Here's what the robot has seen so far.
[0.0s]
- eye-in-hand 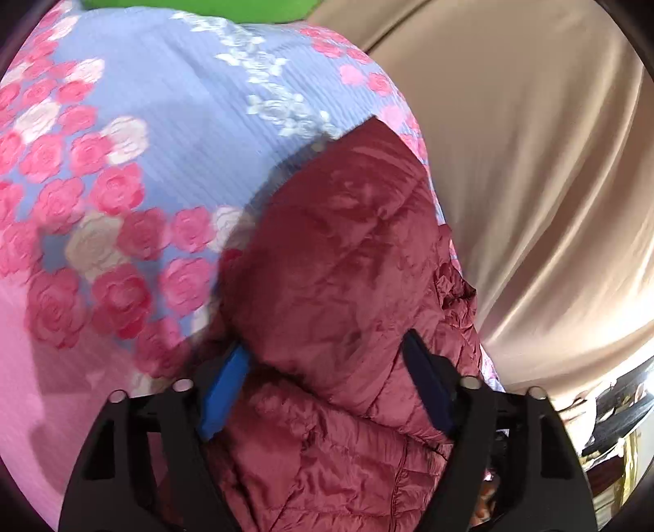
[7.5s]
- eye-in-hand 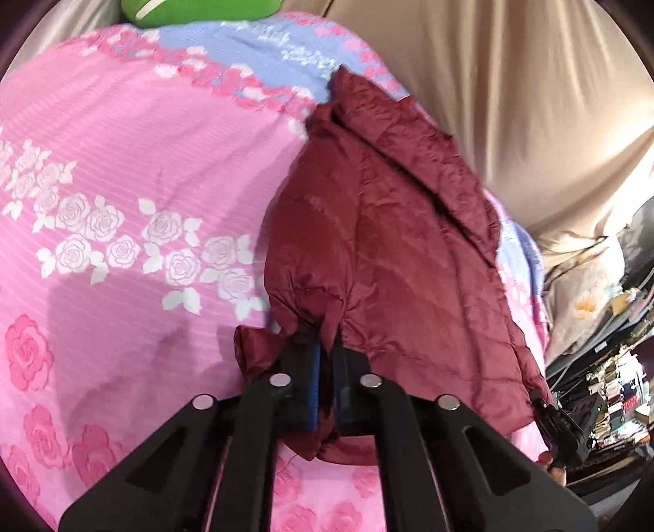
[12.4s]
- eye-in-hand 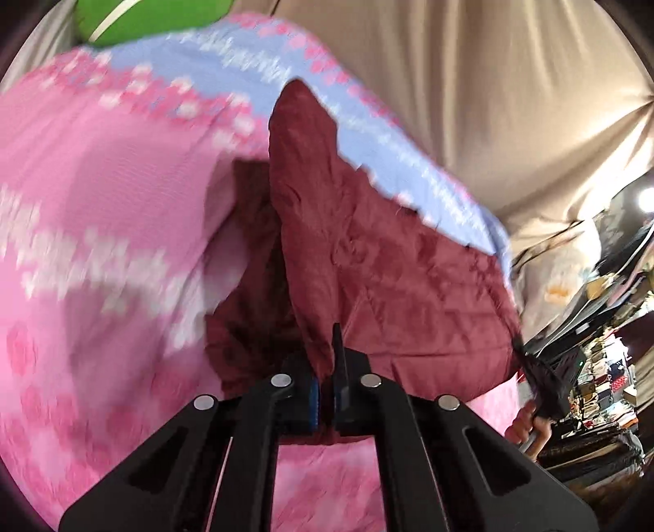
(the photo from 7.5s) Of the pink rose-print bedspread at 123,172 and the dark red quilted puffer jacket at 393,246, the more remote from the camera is the dark red quilted puffer jacket.
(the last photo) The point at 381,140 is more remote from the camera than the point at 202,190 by 29.2 centimetres.
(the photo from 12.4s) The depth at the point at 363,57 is 42.5 centimetres.
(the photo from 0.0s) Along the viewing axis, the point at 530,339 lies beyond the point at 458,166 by 12.9 centimetres.
